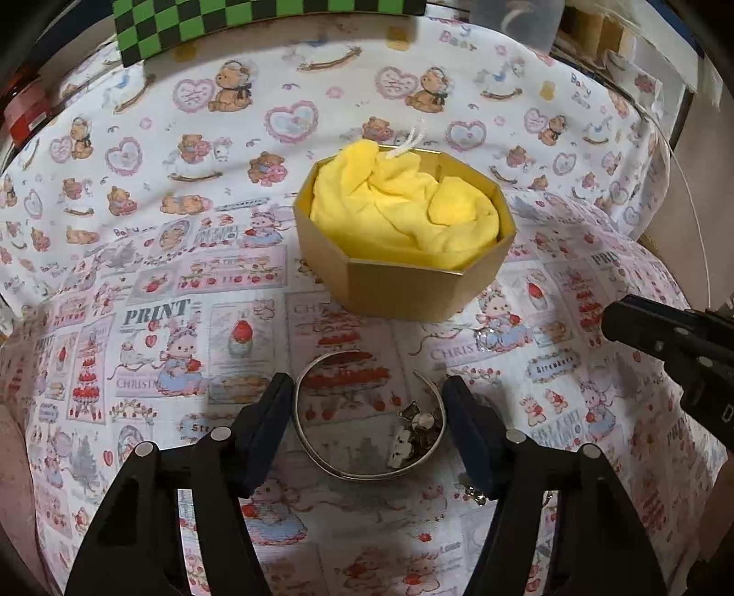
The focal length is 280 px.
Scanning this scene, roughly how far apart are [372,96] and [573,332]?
202 mm

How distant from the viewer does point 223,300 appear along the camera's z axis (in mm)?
144

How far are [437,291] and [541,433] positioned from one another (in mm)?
89

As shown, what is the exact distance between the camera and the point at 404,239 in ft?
0.540

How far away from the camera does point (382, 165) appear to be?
16.8cm

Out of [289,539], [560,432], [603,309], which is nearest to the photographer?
[289,539]

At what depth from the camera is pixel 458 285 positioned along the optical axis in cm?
12.0

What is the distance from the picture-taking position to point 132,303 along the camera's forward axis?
139 mm

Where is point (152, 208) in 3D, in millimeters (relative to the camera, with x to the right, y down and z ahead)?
(-176, -81, 173)

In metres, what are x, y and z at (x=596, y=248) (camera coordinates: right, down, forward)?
(0.207, -0.051, 0.186)

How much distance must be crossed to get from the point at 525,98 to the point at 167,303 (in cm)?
30.0

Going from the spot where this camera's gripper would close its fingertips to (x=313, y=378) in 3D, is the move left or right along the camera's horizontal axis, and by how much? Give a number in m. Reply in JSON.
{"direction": "left", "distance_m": 0.024}

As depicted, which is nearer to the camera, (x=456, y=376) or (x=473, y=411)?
(x=473, y=411)

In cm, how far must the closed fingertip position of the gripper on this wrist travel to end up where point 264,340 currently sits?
5.3

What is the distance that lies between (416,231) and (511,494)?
14.9cm

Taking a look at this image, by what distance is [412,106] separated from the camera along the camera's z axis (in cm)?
16.0

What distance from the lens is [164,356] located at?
122 millimetres

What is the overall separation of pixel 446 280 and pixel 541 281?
0.321 ft

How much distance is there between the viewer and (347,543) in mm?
82

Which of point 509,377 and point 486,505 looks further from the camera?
point 509,377

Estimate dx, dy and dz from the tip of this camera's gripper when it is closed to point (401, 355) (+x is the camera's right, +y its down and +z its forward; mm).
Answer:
(18, -10, 4)

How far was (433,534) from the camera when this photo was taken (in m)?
0.085

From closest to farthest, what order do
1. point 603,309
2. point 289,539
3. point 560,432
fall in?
point 289,539
point 560,432
point 603,309

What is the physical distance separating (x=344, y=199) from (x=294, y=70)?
9.4 centimetres

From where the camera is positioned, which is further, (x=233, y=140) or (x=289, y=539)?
(x=233, y=140)

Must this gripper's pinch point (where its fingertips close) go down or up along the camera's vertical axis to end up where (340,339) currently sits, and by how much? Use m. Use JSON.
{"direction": "up", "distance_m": 0.018}

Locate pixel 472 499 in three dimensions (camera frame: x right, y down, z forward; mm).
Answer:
(46, 83, 94)
